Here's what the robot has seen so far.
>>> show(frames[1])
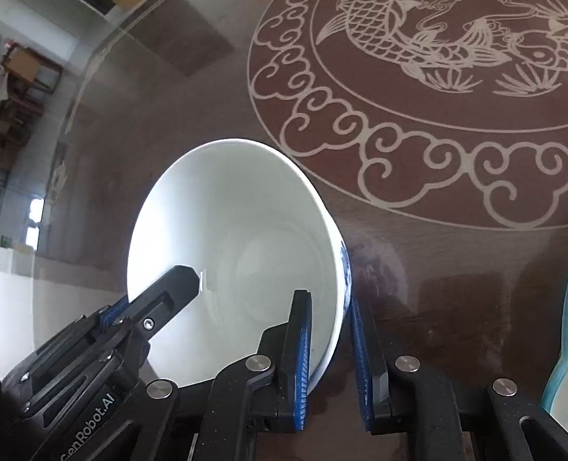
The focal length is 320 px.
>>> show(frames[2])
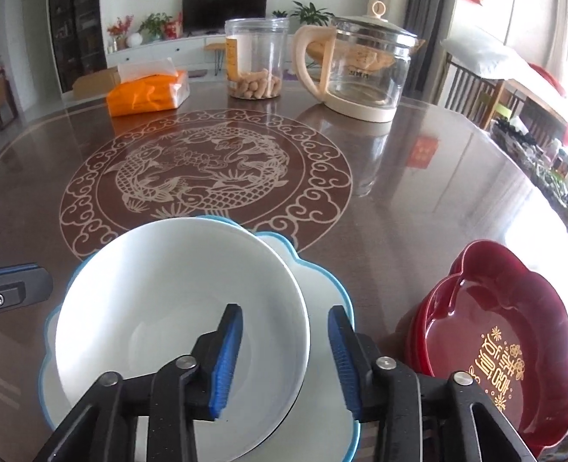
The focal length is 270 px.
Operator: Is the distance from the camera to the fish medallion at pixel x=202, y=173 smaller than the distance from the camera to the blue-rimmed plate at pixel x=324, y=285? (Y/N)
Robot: N
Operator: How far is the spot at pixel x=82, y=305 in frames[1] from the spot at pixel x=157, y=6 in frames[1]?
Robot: Approximately 44.8 centimetres
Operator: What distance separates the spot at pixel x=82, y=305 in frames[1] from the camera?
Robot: Approximately 28.8 centimetres
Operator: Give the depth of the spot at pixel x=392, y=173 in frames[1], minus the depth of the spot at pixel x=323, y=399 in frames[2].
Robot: 4.4 centimetres
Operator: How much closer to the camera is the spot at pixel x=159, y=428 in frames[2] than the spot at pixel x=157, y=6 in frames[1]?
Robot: 35.1 centimetres
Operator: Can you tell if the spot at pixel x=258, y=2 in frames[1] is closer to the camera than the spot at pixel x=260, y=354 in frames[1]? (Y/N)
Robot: N
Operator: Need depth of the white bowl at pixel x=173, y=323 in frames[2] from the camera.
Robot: Approximately 12.3 centimetres
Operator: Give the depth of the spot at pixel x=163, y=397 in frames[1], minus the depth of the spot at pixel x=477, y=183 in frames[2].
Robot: -26.9 centimetres
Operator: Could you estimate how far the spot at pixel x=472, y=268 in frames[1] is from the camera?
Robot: Approximately 12.2 centimetres
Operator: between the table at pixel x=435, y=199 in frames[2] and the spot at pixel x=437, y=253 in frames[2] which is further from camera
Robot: The table at pixel x=435, y=199 in frames[2]
